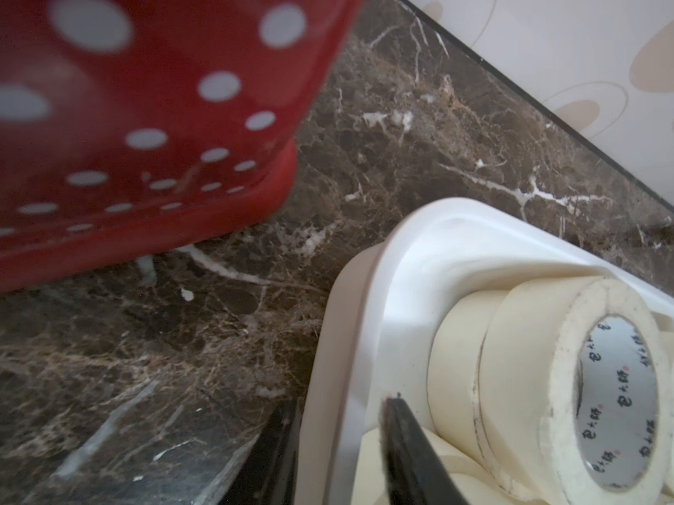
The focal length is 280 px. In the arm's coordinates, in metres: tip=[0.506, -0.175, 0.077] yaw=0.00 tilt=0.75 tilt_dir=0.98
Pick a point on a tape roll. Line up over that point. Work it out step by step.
Tape roll: at (520, 372)
Spot straight below the gripper: (341, 412)
Gap right in the image ≈ 0.096 m
Gap up in the image ≈ 0.002 m
Image right, in the arm's axes = (cos(yaw), sin(yaw)) = (cos(0.00), sin(0.00)) = (1.000, 0.000)
Image up, in the arm's axes = (-sin(yaw), cos(yaw)) = (0.000, 1.000)
Move = gap right × image right + gap up × image up = 0.096 × (1.000, 0.000) + 0.002 × (0.000, 1.000) = (0.096, 0.002) m
New position = tip + move = (0.506, -0.175) + (0.096, 0.002) = (0.602, -0.173) m
Length of the move = √(0.096² + 0.002²) = 0.096 m
Already lined up (within 0.02 m)? 0.096 ≥ 0.02, so no
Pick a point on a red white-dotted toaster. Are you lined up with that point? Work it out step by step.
Red white-dotted toaster: at (115, 130)
Spot straight below the gripper: (341, 412)
Gap right in the image ≈ -0.058 m
Gap up in the image ≈ 0.062 m
Image right, in the arm's axes = (cos(yaw), sin(yaw)) = (cos(0.00), sin(0.00)) = (1.000, 0.000)
Image up, in the arm's axes = (-sin(yaw), cos(yaw)) = (0.000, 1.000)
Move = gap right × image right + gap up × image up = -0.058 × (1.000, 0.000) + 0.062 × (0.000, 1.000) = (-0.058, 0.062) m
New position = tip + move = (0.506, -0.175) + (-0.058, 0.062) = (0.448, -0.113) m
Length of the move = √((-0.058)² + 0.062²) = 0.085 m
Lined up (within 0.02 m)? 0.085 ≥ 0.02, so no
